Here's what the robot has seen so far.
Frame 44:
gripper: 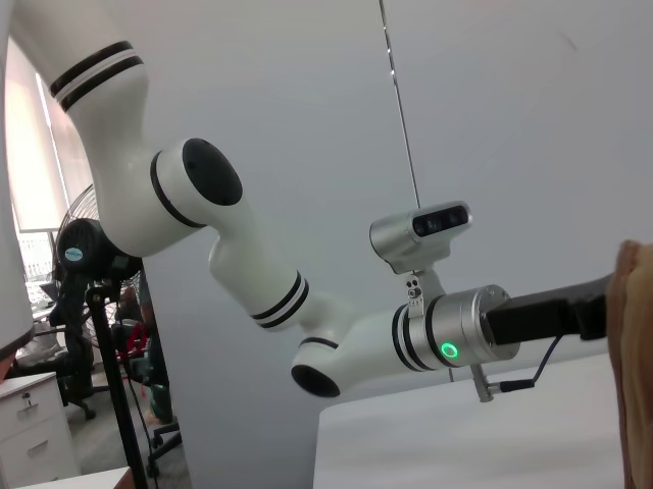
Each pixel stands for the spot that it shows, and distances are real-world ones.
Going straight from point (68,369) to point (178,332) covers 2.69 m.
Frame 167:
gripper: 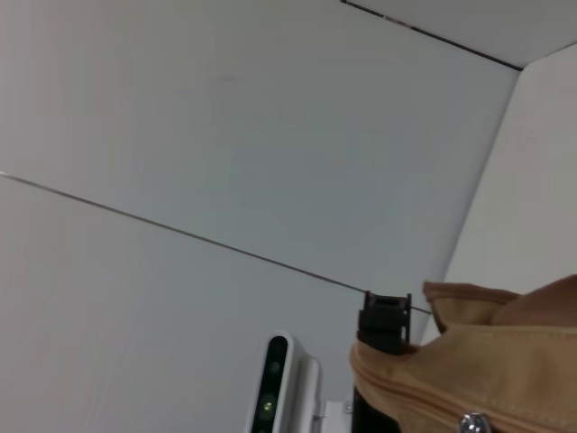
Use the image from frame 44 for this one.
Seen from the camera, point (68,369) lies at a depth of 3.25 m.
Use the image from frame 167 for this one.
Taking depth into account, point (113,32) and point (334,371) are 0.60 m apart.
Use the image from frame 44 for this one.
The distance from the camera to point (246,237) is 0.54 m.
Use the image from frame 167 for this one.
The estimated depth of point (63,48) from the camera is 0.79 m.
